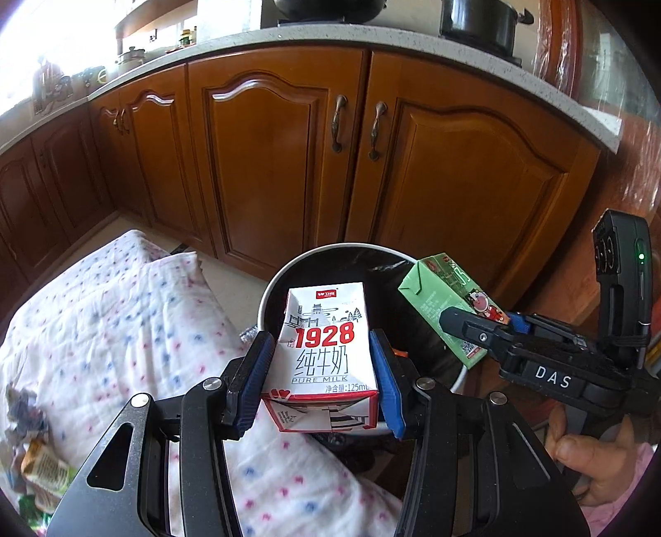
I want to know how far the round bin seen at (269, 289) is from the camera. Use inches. Roughly 9.0 in.
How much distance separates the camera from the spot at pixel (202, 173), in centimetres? Maybe 63.6 cm.
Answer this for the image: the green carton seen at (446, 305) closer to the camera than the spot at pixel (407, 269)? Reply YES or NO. YES
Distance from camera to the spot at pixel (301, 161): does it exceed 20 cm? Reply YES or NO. YES
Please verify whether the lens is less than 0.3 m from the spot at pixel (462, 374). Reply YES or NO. YES
